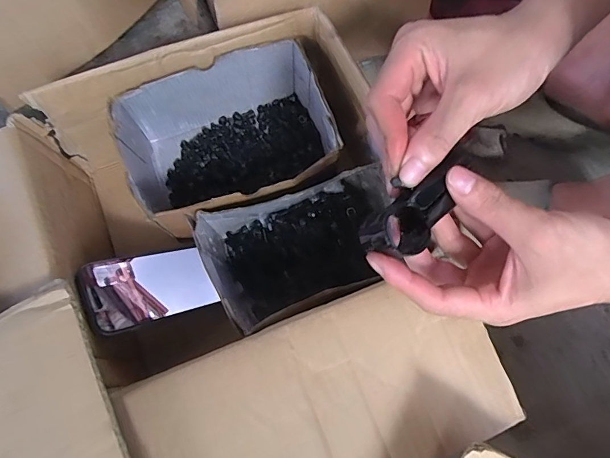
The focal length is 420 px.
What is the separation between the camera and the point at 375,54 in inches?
21.79

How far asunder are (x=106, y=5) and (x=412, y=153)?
51.7 centimetres

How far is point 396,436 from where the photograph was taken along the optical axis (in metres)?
0.32

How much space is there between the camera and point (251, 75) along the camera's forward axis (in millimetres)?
475

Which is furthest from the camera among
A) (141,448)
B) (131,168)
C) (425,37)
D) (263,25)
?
(131,168)

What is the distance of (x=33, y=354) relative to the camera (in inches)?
12.17

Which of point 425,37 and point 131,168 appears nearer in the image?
point 425,37

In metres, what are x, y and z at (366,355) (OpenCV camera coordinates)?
(0.048, 0.098, 0.327)

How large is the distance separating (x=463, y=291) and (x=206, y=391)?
0.20m

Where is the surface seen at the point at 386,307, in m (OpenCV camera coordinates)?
(0.064, 0.062, 0.333)

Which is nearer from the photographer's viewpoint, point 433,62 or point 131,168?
point 433,62

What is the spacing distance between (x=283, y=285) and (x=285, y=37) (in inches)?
10.32

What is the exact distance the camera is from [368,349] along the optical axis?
1.074 ft

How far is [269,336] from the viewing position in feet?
1.08

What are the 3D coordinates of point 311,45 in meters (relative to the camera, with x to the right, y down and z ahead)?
(0.007, -0.205, 0.474)

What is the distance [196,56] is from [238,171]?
128mm

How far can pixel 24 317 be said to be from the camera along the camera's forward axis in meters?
0.32

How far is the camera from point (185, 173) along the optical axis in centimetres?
49.8

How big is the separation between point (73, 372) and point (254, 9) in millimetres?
408

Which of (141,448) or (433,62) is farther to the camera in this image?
(141,448)

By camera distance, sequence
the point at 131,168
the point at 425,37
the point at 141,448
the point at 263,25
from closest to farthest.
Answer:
the point at 425,37
the point at 141,448
the point at 263,25
the point at 131,168

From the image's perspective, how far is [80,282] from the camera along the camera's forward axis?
37.0 centimetres

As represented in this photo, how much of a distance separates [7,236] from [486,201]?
390mm
